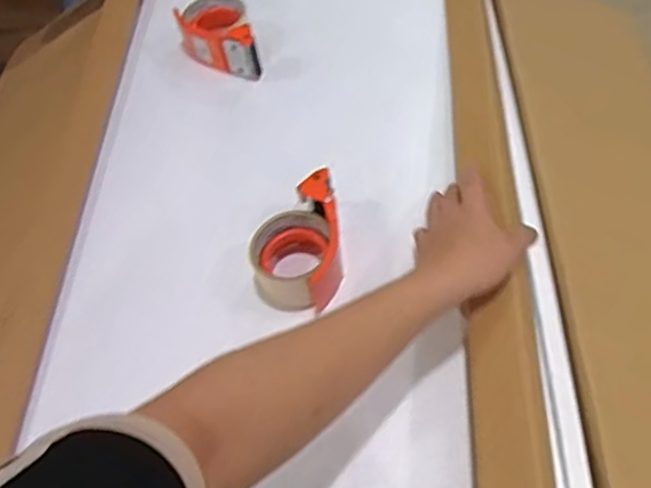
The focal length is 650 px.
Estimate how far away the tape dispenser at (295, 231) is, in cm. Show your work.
Endpoints: (304, 178), (316, 313)
Physical size ≈ 14.3 cm
Apparent size = √((316 − 304)² + (313 − 178)²) = 136 px
Depth = focal length × physical size ÷ apparent size = 650 × 14.3 ÷ 136 = 68.3 cm
